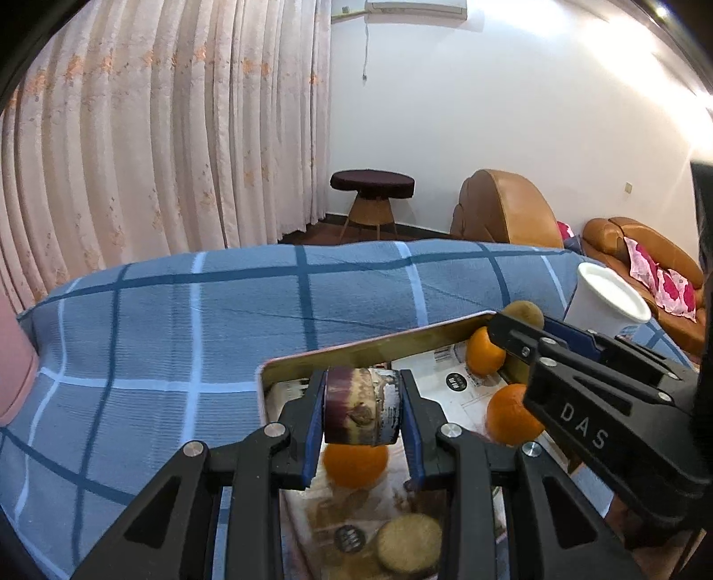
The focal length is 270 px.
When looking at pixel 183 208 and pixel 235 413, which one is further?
pixel 183 208

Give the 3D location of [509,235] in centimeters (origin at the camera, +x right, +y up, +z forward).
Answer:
(58.6, 27.9, 93.0)

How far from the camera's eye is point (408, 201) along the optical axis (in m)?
2.30

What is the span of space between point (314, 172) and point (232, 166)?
973 millimetres

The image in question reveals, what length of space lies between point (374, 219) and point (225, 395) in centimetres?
191.1

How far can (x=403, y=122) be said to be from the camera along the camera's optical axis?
74.57 inches

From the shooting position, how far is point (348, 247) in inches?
11.05

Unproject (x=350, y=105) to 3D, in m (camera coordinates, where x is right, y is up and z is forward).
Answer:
(-0.079, 1.732, 1.884)

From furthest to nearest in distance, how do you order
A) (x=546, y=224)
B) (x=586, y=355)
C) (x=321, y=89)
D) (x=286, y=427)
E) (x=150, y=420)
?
1. (x=321, y=89)
2. (x=546, y=224)
3. (x=150, y=420)
4. (x=586, y=355)
5. (x=286, y=427)

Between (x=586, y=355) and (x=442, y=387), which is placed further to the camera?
(x=442, y=387)

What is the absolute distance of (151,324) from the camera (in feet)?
0.67

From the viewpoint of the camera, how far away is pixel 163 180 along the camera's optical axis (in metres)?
0.83

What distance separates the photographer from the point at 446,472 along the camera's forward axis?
62 mm

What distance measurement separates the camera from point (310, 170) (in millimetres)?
1973

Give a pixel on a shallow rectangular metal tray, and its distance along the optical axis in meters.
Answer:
(370, 350), 0.194 meters

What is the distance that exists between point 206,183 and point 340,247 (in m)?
1.11

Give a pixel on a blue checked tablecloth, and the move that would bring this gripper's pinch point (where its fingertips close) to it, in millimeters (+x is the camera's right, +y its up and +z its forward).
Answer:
[178,339], offset (-163, 6, 79)

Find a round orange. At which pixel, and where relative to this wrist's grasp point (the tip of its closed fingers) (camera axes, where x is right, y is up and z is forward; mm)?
(355, 464), offset (-2, -50, 0)

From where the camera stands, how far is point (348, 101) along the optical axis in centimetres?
186.5

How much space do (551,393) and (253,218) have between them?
1.71m
